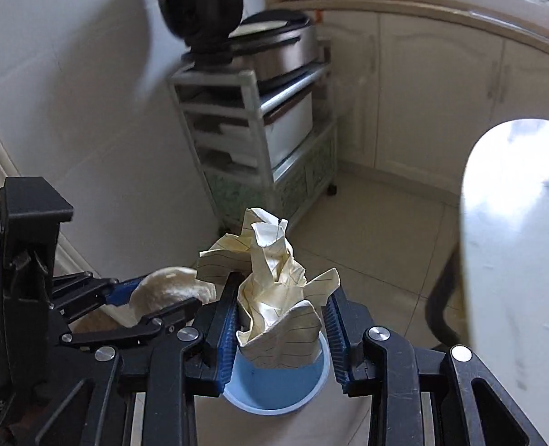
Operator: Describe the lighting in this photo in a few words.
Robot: Dim, with bright glare at right
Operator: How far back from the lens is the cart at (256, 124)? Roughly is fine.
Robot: 672 mm
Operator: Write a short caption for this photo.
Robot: Gripper holding crumpled paper above a blue basin
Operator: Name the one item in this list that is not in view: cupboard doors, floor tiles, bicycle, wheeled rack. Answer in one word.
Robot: Bicycle
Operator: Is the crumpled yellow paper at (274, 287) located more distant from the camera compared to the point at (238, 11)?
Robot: no
